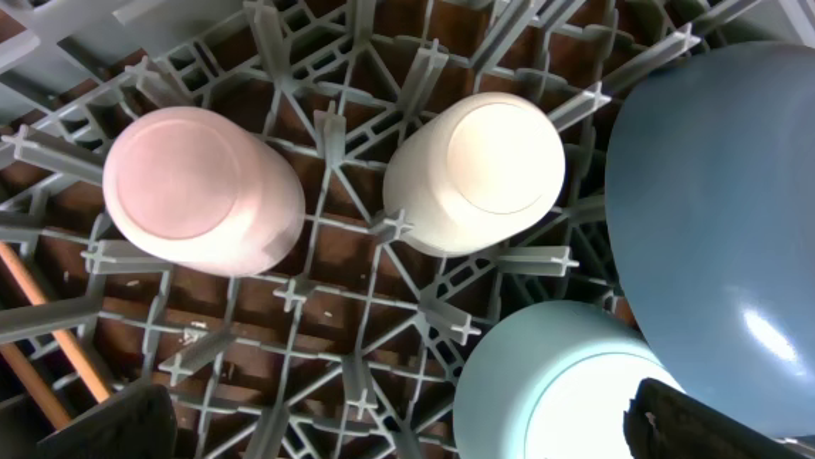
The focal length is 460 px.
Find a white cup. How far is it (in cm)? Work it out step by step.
Location: (474, 175)
Edge pixels: (439, 115), (508, 236)
Span in the image = sqrt((508 - 439)^2 + (236 - 115)^2) = 139 px
True span ≈ 5.5 cm
Depth = focal length * true span / span in the image = 460 * 5.5 / 139 = 18.2 cm
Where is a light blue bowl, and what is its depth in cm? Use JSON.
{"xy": [730, 162], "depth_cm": 18.5}
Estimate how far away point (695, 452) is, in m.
0.069
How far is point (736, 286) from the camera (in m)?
0.178
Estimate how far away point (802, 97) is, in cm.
19.1
